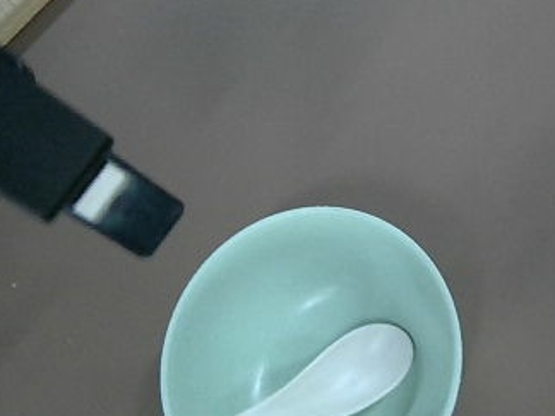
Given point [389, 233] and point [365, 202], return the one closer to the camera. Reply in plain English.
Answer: It looks like point [389, 233] is nearer.
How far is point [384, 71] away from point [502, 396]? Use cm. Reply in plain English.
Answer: It's about 19.1 centimeters.
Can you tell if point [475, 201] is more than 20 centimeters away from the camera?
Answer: yes
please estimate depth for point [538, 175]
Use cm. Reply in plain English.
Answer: About 38.5 centimeters.
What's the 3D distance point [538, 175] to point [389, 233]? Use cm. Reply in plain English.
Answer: It comes to 9.6 centimeters.
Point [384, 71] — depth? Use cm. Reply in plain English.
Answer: Roughly 44.1 centimeters from the viewpoint.
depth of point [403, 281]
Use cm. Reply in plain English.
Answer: Maybe 35.5 centimeters.
